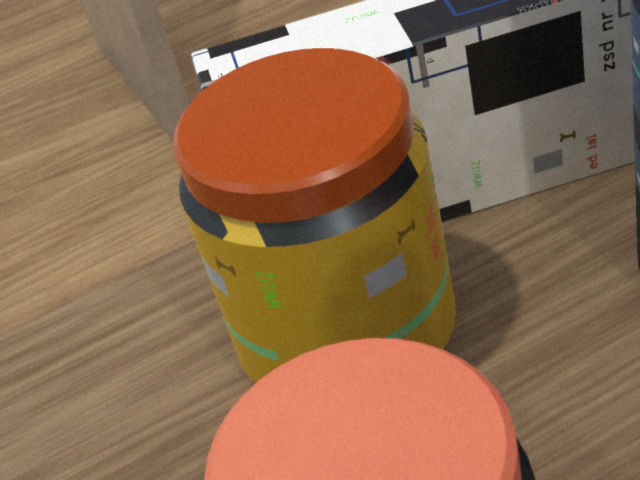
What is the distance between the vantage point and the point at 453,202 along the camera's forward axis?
450 mm

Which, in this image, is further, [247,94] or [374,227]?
[247,94]

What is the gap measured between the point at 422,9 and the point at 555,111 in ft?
0.21

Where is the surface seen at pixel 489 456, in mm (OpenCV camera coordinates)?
(34, 44, 229)

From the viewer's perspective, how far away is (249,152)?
1.127 ft

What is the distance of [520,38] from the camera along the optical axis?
0.41 m

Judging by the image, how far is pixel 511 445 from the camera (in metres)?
0.23

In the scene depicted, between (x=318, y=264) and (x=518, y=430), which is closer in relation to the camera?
(x=318, y=264)

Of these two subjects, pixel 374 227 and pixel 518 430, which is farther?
pixel 518 430

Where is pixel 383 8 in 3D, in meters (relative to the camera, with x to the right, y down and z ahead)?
(0.024, -0.087, 0.423)

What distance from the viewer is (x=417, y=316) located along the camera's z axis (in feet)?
1.23

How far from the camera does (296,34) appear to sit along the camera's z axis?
0.42 m

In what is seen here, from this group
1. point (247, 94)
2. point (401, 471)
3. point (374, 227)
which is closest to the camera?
point (401, 471)

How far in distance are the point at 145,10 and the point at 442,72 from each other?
4.192 feet

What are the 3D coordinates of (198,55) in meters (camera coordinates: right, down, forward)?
(-0.046, -0.069, 0.425)

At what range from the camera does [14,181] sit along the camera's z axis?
182.0 centimetres

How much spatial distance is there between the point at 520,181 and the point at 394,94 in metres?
0.12

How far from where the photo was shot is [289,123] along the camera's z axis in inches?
13.82

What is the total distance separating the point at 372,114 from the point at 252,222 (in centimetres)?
4.9

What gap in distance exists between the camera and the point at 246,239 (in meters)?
0.34

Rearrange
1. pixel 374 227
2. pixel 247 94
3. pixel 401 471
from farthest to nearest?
1. pixel 247 94
2. pixel 374 227
3. pixel 401 471

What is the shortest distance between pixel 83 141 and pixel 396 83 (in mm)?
1572

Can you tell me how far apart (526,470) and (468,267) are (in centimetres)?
19.0
